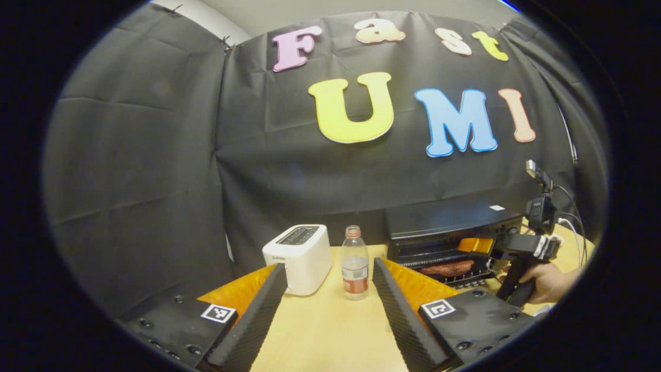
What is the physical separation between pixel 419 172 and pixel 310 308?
2.104 ft

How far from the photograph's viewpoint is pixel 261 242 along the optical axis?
32.77 inches

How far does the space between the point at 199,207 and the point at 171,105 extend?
20.17 inches

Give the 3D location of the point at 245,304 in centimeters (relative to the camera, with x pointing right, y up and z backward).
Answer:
(-4.5, -7.4, -7.8)

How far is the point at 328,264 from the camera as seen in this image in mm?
576

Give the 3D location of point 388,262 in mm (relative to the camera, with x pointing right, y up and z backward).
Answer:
(46, -70, -136)

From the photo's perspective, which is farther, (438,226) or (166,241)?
(166,241)

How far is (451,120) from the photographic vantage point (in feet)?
2.092

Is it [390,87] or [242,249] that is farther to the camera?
[242,249]

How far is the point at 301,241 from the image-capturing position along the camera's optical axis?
0.478 m

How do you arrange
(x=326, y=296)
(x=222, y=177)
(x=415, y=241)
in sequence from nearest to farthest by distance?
(x=415, y=241), (x=326, y=296), (x=222, y=177)

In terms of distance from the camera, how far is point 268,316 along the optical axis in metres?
0.086

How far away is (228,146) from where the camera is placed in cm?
79.6

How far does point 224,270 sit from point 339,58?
1.237 metres

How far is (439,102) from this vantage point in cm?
64.2

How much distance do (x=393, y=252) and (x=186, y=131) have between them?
0.884 meters

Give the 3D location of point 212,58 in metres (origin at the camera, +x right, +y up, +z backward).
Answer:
(-0.709, 0.862, -0.732)

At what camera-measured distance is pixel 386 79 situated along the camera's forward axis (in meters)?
0.680

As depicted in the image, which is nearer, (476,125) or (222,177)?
(476,125)

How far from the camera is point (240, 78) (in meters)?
0.832

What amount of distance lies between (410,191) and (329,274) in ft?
1.491

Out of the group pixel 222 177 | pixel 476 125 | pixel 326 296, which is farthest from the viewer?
pixel 222 177

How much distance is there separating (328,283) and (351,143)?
1.897ft
